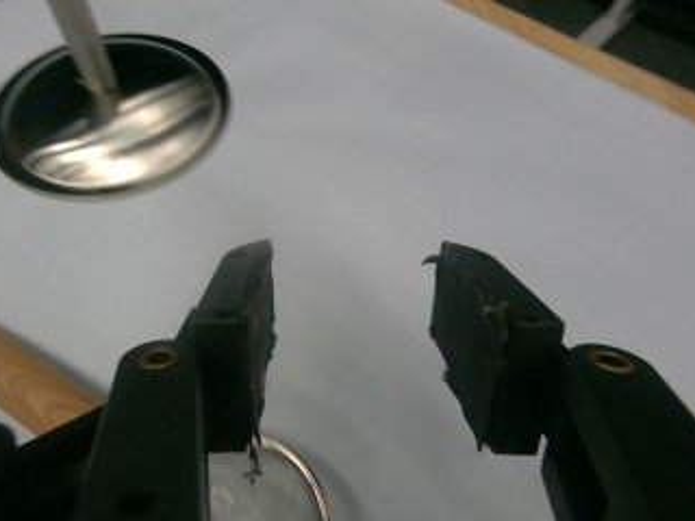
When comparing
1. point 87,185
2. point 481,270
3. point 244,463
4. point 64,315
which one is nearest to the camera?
point 481,270

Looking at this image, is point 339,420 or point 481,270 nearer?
point 481,270

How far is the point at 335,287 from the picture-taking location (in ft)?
0.781

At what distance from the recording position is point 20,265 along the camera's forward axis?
224mm

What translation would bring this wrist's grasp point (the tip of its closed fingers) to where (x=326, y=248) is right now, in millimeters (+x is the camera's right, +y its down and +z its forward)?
(-10, -13, 136)

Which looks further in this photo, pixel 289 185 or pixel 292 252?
pixel 289 185

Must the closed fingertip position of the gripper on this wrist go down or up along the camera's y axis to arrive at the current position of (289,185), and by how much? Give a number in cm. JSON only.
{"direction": "up", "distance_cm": 4.9}

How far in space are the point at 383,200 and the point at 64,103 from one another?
0.205m

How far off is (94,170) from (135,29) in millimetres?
137

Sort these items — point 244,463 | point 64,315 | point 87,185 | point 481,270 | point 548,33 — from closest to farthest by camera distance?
1. point 481,270
2. point 244,463
3. point 64,315
4. point 87,185
5. point 548,33

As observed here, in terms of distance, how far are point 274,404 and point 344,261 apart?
0.264ft

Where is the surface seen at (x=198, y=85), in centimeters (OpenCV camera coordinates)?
(-9.6, -11.3, 29.6)

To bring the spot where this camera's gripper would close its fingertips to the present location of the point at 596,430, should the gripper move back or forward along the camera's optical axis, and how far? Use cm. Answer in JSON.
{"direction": "back", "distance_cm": 5.2}

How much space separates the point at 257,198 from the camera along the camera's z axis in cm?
26.0

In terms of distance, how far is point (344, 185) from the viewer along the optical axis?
0.271 m

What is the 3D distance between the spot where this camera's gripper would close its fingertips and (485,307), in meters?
0.040

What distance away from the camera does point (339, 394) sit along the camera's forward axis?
21.1 centimetres

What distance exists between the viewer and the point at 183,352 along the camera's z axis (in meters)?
0.069

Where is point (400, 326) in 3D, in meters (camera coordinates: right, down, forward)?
(0.025, 0.032, 0.231)

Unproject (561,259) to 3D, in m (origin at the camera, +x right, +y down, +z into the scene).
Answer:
(0.113, -0.001, 0.261)

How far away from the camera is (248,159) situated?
27.4 cm

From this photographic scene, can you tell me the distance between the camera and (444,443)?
206 mm

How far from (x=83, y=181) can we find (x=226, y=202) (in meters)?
0.081

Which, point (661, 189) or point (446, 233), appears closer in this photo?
point (446, 233)

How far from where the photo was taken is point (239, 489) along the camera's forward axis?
0.187 meters

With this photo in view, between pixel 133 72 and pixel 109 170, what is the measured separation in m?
0.082

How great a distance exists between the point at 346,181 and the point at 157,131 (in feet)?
0.383
